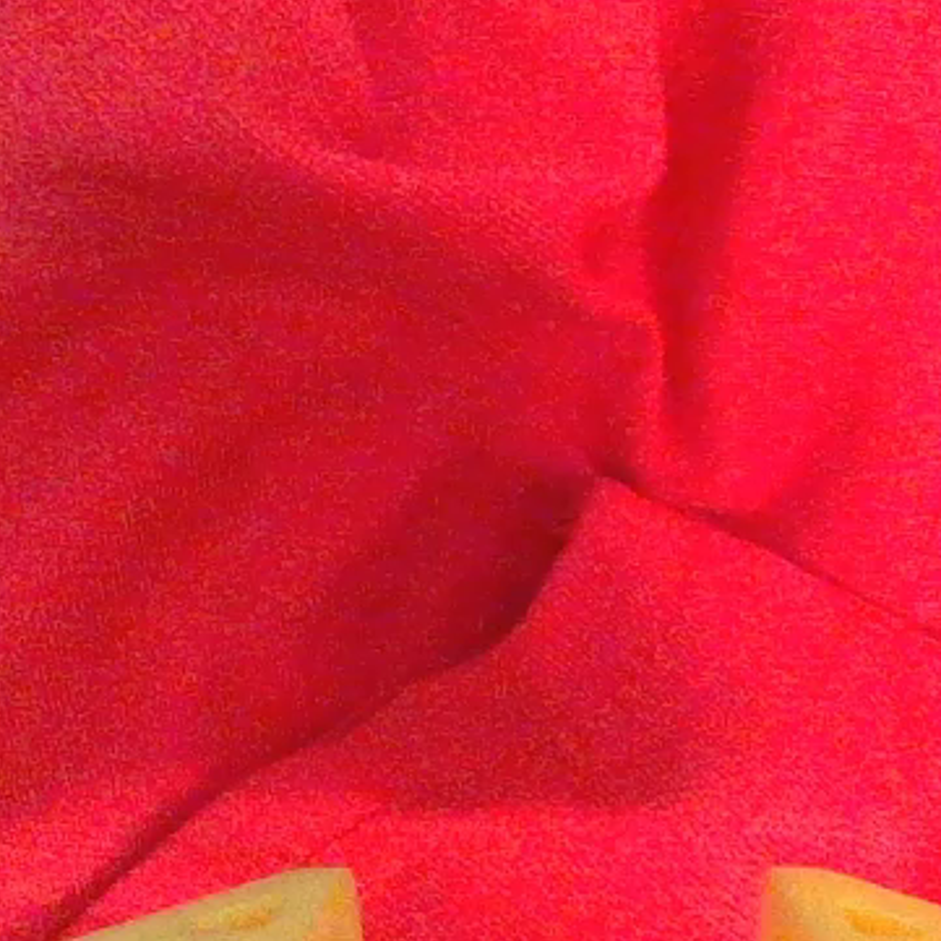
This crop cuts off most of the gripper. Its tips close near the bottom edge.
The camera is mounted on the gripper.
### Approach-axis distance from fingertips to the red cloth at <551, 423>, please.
Approximately 1.6in.

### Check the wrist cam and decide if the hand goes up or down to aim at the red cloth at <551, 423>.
Up.

